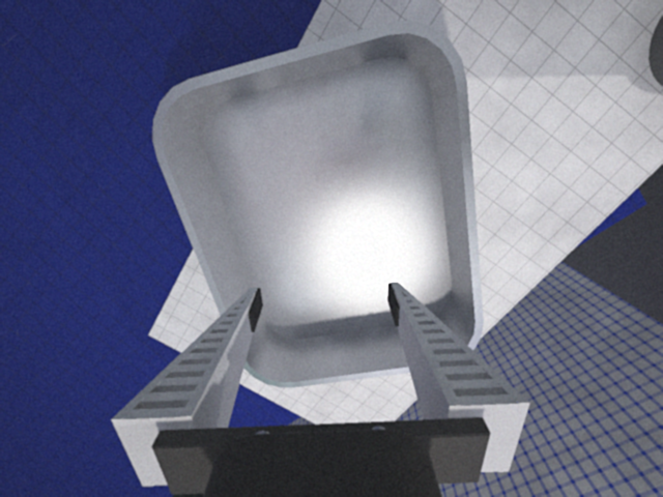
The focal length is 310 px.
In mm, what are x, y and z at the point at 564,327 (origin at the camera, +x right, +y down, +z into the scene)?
(474, 161, 633)

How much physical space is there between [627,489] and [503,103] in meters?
0.515

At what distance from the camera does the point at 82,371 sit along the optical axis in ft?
1.498

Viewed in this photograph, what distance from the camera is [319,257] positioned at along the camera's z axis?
0.364 meters

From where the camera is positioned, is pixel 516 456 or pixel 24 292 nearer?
pixel 24 292

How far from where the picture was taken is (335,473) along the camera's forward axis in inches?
3.05

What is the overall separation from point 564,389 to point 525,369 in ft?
0.260

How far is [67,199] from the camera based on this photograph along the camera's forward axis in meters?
0.362

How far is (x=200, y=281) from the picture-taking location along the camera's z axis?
1.276ft

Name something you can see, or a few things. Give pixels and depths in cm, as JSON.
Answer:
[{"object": "bin", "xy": [330, 196], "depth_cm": 33.7}]

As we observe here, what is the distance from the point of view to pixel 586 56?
0.920 ft

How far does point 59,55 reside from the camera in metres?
0.309

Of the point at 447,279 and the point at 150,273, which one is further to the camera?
the point at 150,273

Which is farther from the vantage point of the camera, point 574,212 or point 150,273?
point 150,273

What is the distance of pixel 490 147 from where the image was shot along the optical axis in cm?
31.3

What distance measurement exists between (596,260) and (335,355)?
1.050 m

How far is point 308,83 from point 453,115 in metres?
0.141

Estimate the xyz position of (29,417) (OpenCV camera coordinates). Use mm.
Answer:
(-486, 272, 500)
